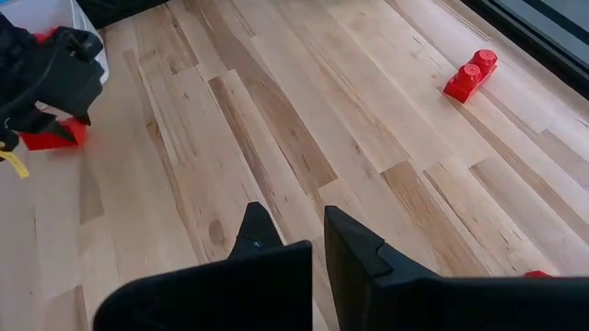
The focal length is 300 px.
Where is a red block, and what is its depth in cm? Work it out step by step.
Location: (475, 72)
Endpoints: (463, 66), (481, 84)
Apparent size = sqrt((481 - 463)**2 + (84 - 66)**2) = 25 px
Actual size ~ 3.2 cm
Depth = focal length * actual size / apparent size = 300 * 3.2 / 25 = 38.4 cm
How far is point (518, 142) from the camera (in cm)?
35.2
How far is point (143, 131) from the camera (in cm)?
41.0
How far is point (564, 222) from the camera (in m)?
0.308
